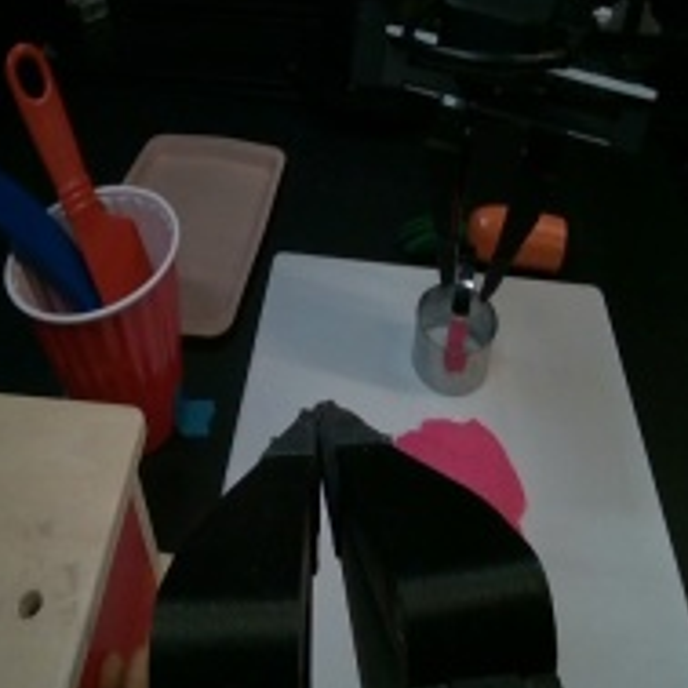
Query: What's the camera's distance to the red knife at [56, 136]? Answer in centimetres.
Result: around 31.1 centimetres
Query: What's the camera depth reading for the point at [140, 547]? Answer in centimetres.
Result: around 27.1 centimetres
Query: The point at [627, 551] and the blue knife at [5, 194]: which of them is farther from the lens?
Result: the point at [627, 551]
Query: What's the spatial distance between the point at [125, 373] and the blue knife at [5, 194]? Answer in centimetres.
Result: around 9.5 centimetres
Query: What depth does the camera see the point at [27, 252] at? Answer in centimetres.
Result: around 30.1 centimetres
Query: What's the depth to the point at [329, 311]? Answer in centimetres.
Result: around 44.4 centimetres
